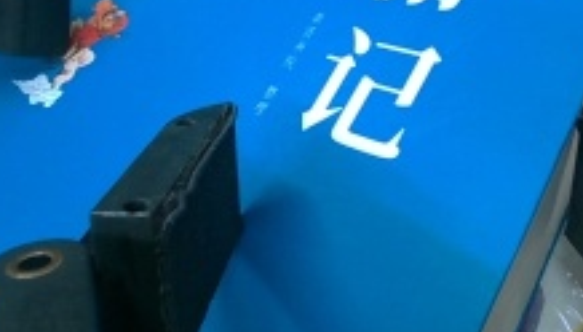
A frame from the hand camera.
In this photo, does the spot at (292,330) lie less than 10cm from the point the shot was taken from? yes
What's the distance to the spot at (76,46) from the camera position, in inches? about 6.1in
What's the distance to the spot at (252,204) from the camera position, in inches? about 3.7in
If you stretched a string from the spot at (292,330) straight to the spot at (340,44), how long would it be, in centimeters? about 4.8cm
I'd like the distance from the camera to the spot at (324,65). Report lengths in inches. about 4.0in
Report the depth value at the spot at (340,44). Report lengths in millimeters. about 101mm
